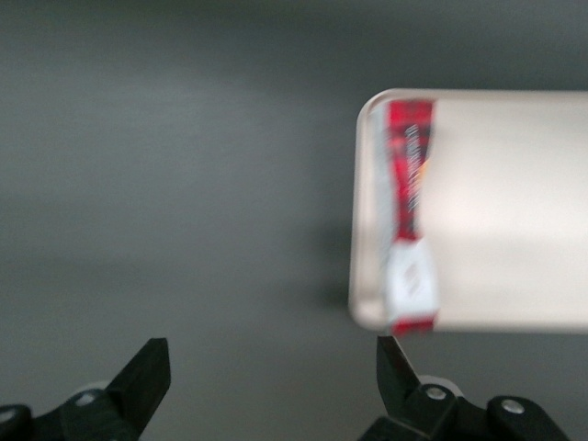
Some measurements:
From the camera, how far is the red cookie box near x=410, y=216?
[a] 9 centimeters
[b] 34 centimeters
[c] 18 centimeters
[b] 34 centimeters
I'd like the distance from the camera to the point at x=260, y=245.
[a] 96 centimeters
[b] 39 centimeters
[c] 61 centimeters
[d] 152 centimeters
[b] 39 centimeters
From the camera, how far is the point at x=107, y=268?
[a] 73 centimeters
[b] 139 centimeters
[c] 39 centimeters
[d] 21 centimeters
[c] 39 centimeters
Calculate the distance from the point at x=404, y=308 to the point at x=333, y=39.
[a] 18 centimeters
[b] 12 centimeters
[c] 27 centimeters
[d] 41 centimeters
[c] 27 centimeters
Estimate the distance between the camera and the point at x=333, y=39.
[a] 35 centimeters
[b] 105 centimeters
[c] 73 centimeters
[d] 51 centimeters
[a] 35 centimeters
Give me the range from the camera to the tray near x=514, y=201.
[a] 38 centimeters
[b] 55 centimeters
[a] 38 centimeters
quick q: the point at x=136, y=29 under 25 centimeters from the cam?
[a] Yes
[b] No
[b] No
